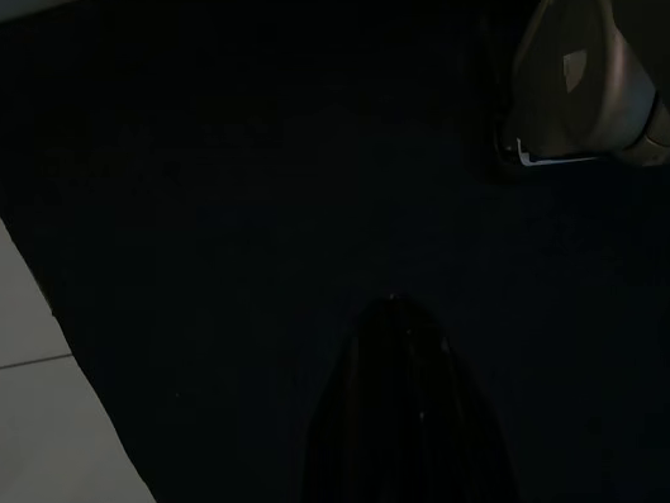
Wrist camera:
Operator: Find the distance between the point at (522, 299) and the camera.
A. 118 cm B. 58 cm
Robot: B.
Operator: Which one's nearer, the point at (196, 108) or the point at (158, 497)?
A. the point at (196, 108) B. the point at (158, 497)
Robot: A.
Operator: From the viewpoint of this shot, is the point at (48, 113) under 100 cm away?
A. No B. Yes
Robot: B.
